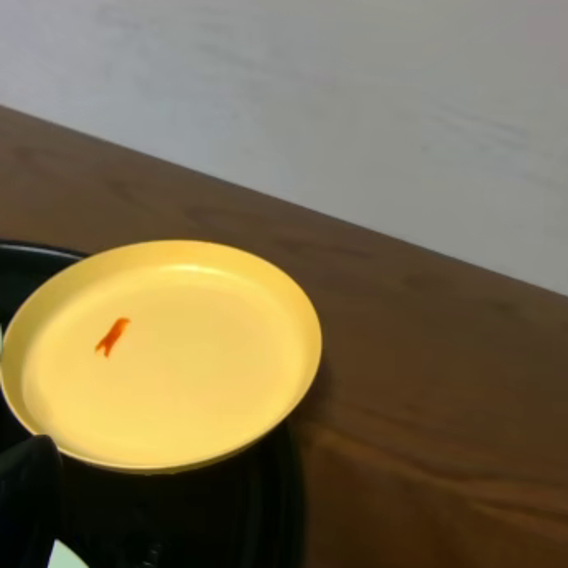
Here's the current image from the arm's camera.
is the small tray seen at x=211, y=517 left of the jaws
yep
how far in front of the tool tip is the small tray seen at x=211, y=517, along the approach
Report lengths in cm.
12 cm
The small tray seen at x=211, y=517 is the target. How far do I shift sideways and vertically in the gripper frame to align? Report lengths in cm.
5 cm left and 15 cm down
